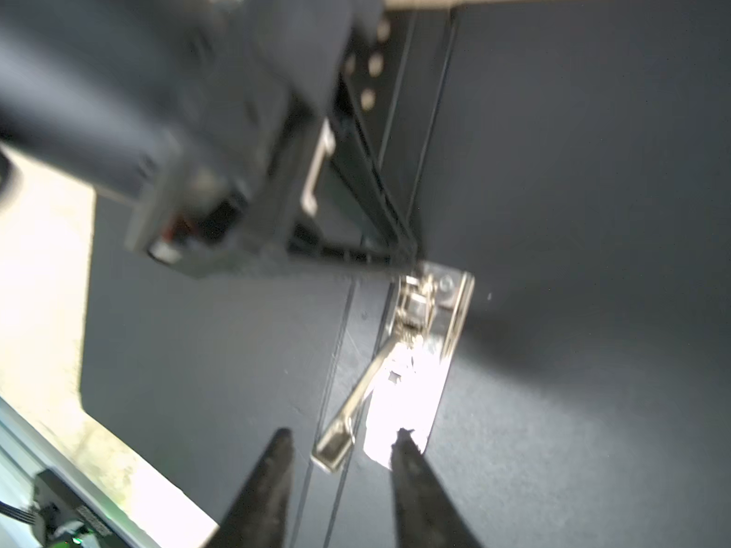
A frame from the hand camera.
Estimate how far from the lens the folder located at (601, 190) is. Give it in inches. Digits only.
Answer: 5.0
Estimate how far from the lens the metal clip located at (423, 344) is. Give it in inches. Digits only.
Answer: 6.2
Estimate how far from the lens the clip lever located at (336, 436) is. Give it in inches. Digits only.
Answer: 4.6
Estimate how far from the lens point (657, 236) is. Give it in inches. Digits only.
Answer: 4.8
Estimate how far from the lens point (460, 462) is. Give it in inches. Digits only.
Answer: 6.1
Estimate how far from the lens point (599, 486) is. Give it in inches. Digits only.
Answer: 5.3
